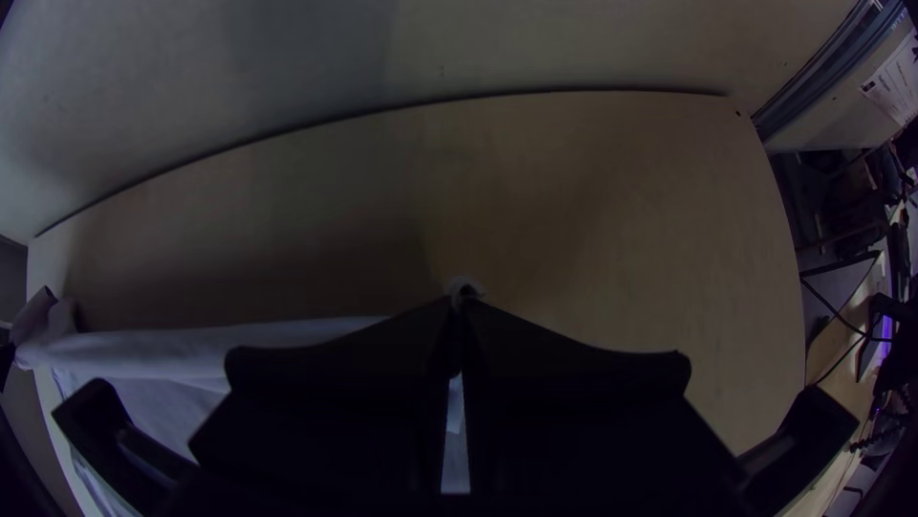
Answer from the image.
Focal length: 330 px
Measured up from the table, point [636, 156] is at 0 mm.
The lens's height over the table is 187 mm.
